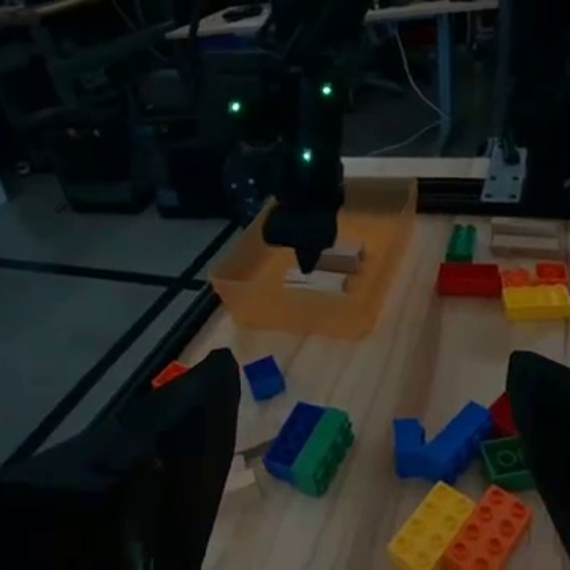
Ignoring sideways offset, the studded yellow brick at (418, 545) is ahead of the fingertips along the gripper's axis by 16.6cm.
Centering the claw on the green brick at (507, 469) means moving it 11.6cm right and 19.8cm down.
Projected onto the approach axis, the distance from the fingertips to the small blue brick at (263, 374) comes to 33.2cm.
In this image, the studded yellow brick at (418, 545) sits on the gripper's right.
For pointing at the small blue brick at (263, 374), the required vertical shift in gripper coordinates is down.
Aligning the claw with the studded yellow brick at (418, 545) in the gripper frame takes 4.5cm right and 22.2cm down.
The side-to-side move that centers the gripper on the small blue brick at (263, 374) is 8.0cm left.
